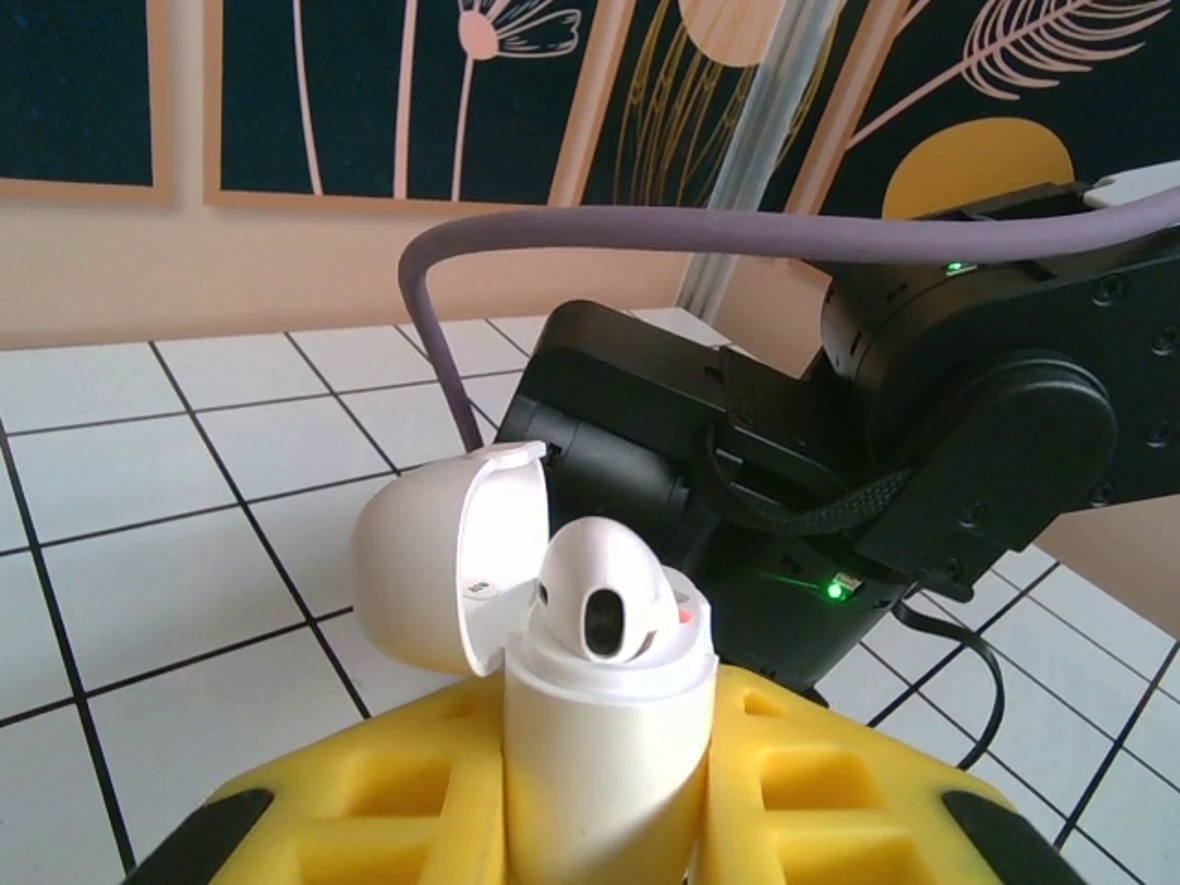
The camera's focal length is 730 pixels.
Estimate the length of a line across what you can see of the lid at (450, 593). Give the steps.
Real size ≈ 2.1 cm
Edge pixels: (450, 460), (450, 672)
Apparent size = 672 − 460 = 212 px
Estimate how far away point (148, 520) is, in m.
0.395
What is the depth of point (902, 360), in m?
0.155
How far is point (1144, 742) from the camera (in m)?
0.472
